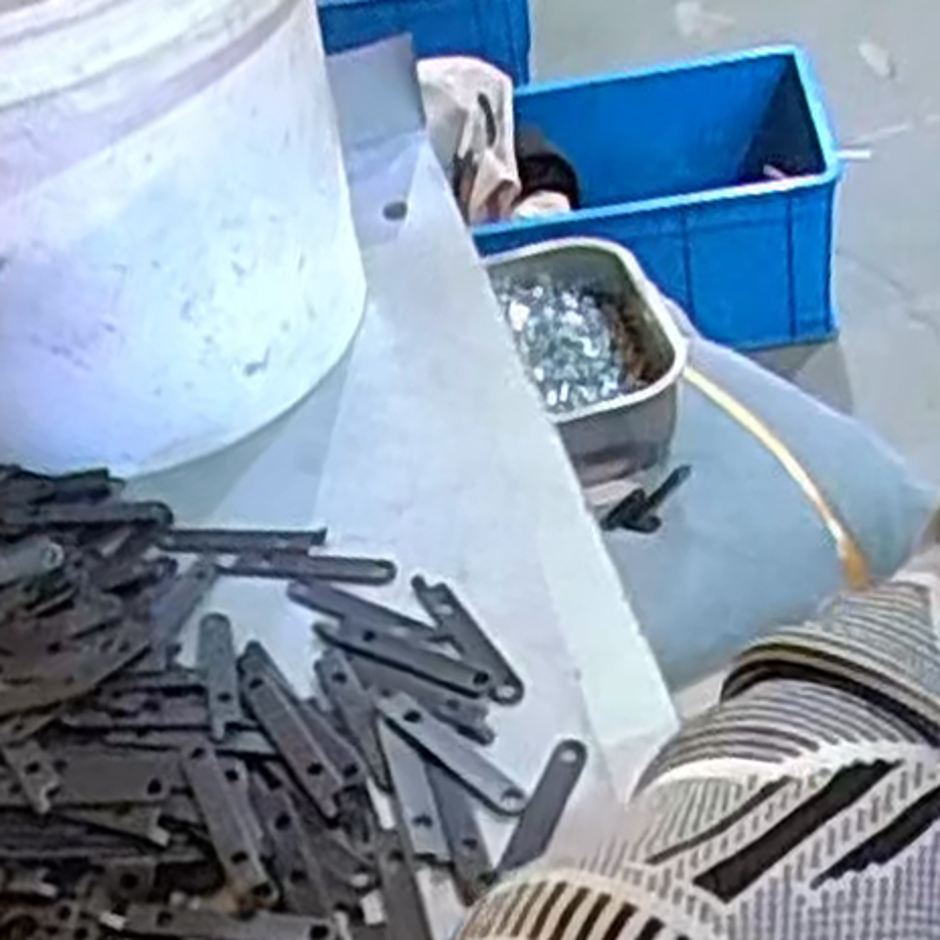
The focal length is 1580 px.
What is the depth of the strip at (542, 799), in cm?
38.0
